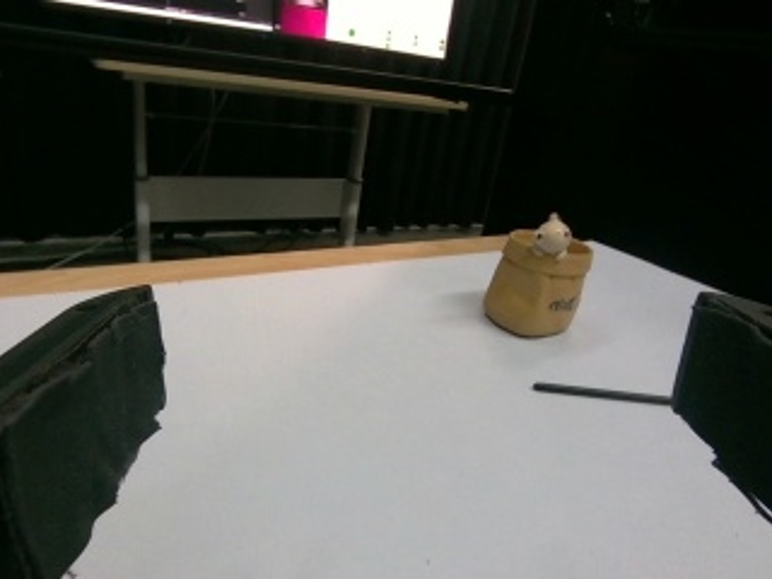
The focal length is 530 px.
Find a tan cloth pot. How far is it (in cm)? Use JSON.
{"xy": [534, 293], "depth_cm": 43.9}
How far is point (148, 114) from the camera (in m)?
1.812
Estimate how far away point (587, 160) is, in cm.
115.0
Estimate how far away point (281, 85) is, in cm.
128.0
